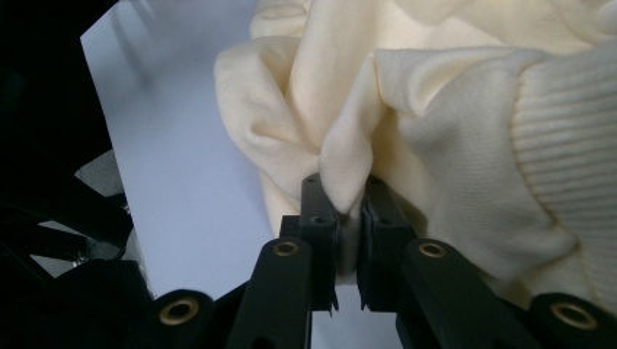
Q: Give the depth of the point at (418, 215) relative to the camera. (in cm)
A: 10.1 cm
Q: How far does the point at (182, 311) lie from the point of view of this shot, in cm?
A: 5.6 cm
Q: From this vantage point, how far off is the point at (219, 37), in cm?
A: 26.8 cm
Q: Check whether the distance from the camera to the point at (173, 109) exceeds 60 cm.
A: No
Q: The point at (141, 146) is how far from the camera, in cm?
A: 25.4 cm
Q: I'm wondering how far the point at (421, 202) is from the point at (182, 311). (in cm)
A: 7.3 cm
